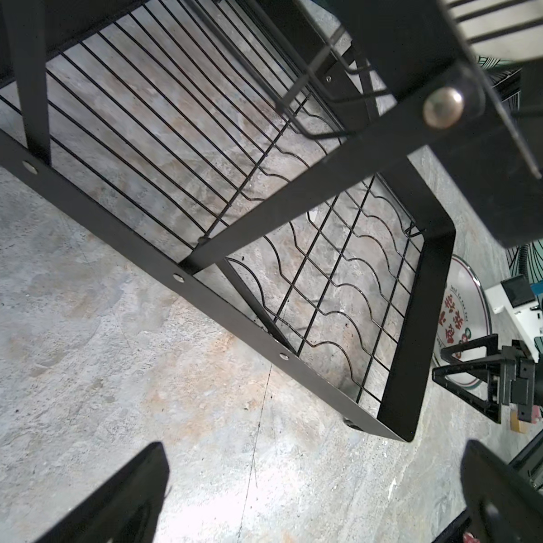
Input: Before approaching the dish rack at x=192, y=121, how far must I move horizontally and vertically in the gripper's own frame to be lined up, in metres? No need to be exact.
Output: Shift 0.11 m left and 0.08 m up.
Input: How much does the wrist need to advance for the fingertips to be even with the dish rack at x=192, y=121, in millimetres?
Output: It's 253 mm.
